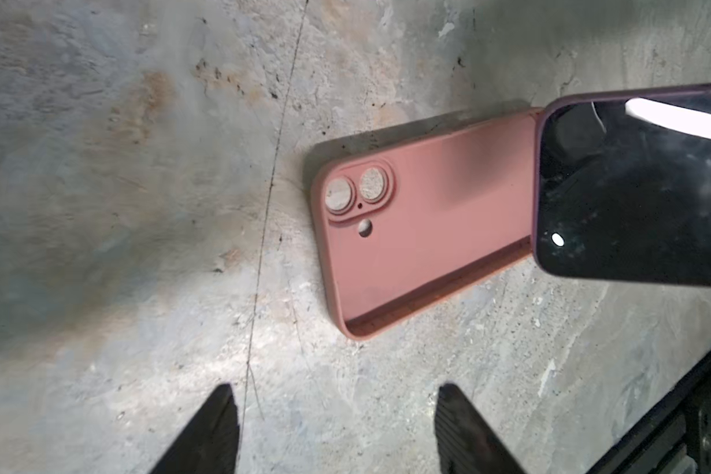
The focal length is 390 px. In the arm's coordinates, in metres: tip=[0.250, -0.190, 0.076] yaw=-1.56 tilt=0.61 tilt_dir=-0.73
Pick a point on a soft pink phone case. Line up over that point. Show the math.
Soft pink phone case: pixel (448, 219)
Where the gripper would land: (256, 312)
Error right in the image ≈ 0.097 m
Error up in the image ≈ 0.030 m
Image right, in the arm's axes = (cos(yaw), sin(yaw)) = (cos(-1.56), sin(-1.56)) = (0.011, -1.000)
Image up, in the arm's axes = (-sin(yaw), cos(yaw)) = (1.000, 0.011)
Move = error right × image right + error up × image up = 0.097 × (0.011, -1.000) + 0.030 × (1.000, 0.011) = (0.031, -0.097) m
Goal = tip + move = (0.250, -0.190) + (0.031, -0.097) = (0.281, -0.287) m
Distance to move = √(0.031² + (-0.097)²) = 0.102 m
Lined up before moving (within 0.02 m)? 0.102 ≥ 0.02, so no
